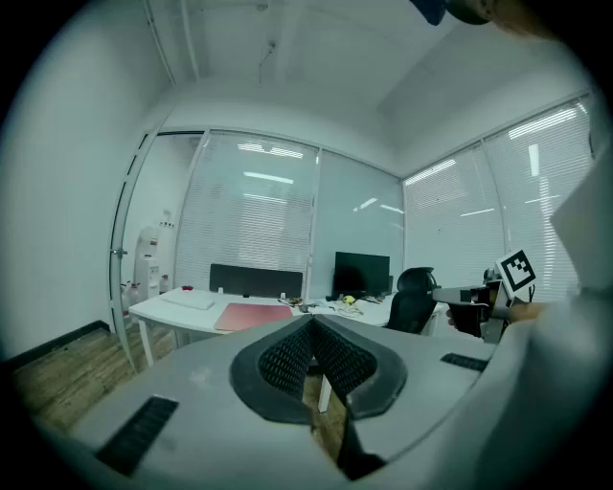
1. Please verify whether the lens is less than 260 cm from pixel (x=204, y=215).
Yes
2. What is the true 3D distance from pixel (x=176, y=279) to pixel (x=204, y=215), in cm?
61.2 cm
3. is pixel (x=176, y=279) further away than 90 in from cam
No
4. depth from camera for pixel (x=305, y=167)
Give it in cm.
136.8 cm
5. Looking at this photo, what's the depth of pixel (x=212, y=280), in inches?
40.9 in
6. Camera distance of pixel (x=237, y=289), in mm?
1092 mm
